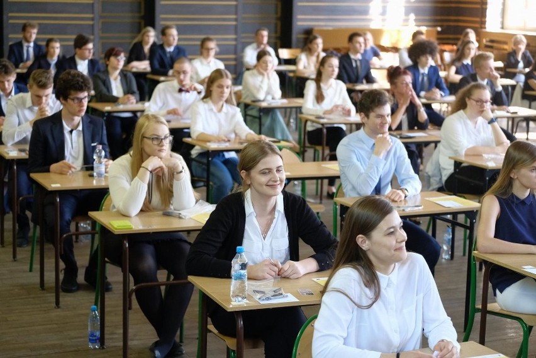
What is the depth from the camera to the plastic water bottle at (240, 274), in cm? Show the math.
Edge pixels: (240, 245), (238, 303)
Physical span across the line of sight: about 22.1 cm
Span in the image = sqrt((240 - 238)^2 + (303 - 245)^2) = 58 px
Focal length: about 810 px
Depth = focal length * physical span / span in the image = 810 * 22.1 / 58 = 308.6 cm
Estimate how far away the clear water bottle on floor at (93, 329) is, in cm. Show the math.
Edge pixels: (94, 305), (94, 349)
Physical span across the line of sight: about 23.4 cm
Span in the image = 349 - 305 = 44 px
Depth = focal length * physical span / span in the image = 810 * 23.4 / 44 = 430.8 cm
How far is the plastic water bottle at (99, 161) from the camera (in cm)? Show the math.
Edge pixels: (99, 144), (99, 178)
Physical span across the line of sight: about 21.5 cm
Span in the image = 178 - 144 = 34 px
Depth = focal length * physical span / span in the image = 810 * 21.5 / 34 = 512.2 cm
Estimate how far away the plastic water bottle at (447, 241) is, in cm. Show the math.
Edge pixels: (447, 226), (446, 260)
Physical span across the line of sight: about 26.1 cm
Span in the image = sqrt((447 - 446)^2 + (260 - 226)^2) = 34 px
Depth = focal length * physical span / span in the image = 810 * 26.1 / 34 = 621.8 cm
